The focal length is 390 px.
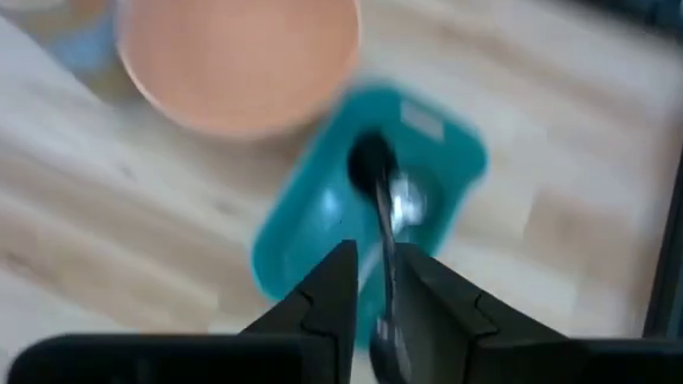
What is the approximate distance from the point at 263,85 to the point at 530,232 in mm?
236

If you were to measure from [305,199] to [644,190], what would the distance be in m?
0.277

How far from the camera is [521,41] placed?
1.114ft

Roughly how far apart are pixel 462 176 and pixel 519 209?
0.075 metres

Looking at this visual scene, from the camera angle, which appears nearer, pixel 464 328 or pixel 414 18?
pixel 464 328

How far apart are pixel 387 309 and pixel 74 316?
211 millimetres

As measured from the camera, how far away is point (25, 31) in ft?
0.689

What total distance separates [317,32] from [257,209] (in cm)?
13.8

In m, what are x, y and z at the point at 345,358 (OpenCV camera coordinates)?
(0.001, 0.029, 0.067)

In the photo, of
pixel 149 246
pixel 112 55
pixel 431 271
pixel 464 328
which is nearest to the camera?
pixel 464 328

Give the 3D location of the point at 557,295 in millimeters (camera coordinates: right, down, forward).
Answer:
(163, 78, 289)

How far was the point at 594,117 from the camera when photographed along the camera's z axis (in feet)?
1.073

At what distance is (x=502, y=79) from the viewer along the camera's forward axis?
329 millimetres

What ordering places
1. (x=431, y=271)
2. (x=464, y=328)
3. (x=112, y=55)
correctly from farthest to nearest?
(x=112, y=55) > (x=431, y=271) > (x=464, y=328)

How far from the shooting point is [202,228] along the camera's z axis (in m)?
0.280

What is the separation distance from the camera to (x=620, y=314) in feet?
0.947

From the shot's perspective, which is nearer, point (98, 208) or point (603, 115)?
point (98, 208)

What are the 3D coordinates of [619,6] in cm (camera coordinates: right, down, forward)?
(24.7, -16.5, 34.0)

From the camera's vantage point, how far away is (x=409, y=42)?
1.085 feet

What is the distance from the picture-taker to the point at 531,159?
314 mm

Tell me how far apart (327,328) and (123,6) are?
0.847 ft

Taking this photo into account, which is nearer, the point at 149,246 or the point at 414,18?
the point at 149,246

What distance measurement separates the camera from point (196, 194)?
28.6 cm
